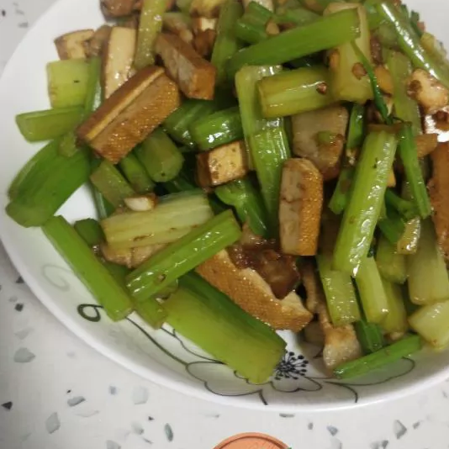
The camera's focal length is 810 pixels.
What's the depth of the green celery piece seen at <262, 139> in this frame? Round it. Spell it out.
twenty-eight centimetres
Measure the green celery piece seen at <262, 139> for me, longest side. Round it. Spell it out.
six centimetres
